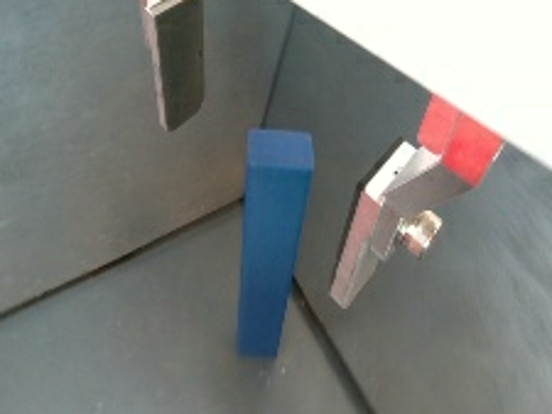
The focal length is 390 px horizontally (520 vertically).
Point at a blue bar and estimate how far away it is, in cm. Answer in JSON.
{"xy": [280, 165], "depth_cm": 18.5}
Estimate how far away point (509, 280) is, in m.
0.236
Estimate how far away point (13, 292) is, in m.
0.308
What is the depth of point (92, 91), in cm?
31.3
